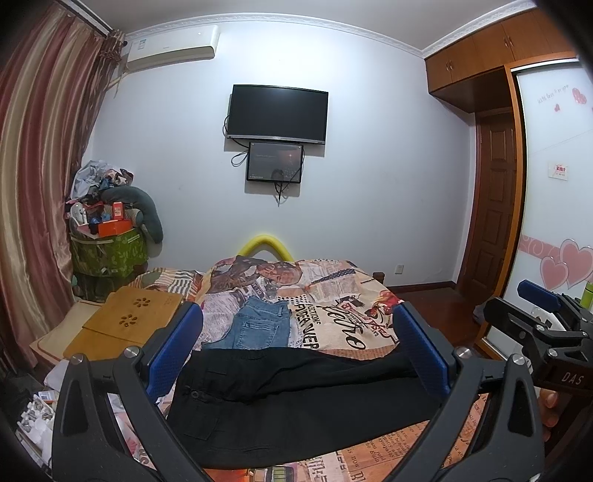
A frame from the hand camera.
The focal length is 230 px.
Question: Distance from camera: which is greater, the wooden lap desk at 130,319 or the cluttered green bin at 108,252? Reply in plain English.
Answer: For the wooden lap desk at 130,319 versus the cluttered green bin at 108,252, the deeper object is the cluttered green bin.

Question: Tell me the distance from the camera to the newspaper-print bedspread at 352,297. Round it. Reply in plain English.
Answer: Seen from the camera, the newspaper-print bedspread at 352,297 lies at a depth of 3 ft.

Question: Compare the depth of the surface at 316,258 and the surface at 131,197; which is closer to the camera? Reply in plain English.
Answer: Between the surface at 316,258 and the surface at 131,197, the one more in the foreground is the surface at 131,197.

